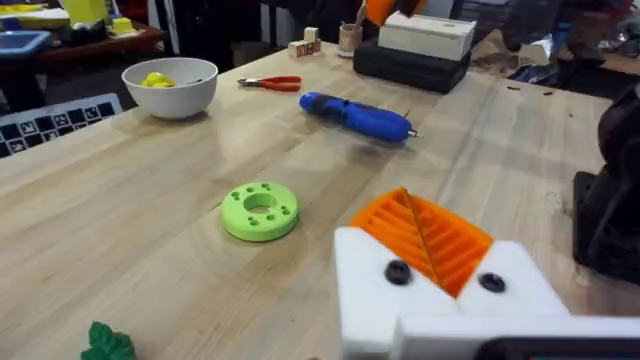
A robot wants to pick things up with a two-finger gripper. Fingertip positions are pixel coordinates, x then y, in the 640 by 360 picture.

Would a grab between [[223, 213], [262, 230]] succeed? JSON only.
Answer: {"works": false, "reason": "finger_hits_object"}

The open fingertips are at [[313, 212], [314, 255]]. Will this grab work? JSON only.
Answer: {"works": false, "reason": "misses"}

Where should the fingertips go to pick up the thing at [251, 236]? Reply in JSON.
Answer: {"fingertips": [[260, 209], [277, 253]]}

